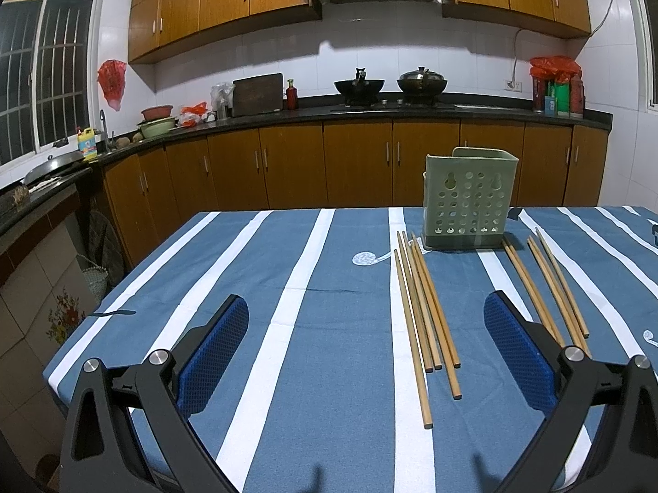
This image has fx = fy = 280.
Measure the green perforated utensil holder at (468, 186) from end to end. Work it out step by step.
Actual size ≈ 15.5 cm
Edges: (468, 249), (471, 147)
Apparent size = √((471 - 468)² + (249 - 147)²) = 102 px
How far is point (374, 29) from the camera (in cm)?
173.1
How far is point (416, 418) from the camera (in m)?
0.18
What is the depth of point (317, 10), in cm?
153.6
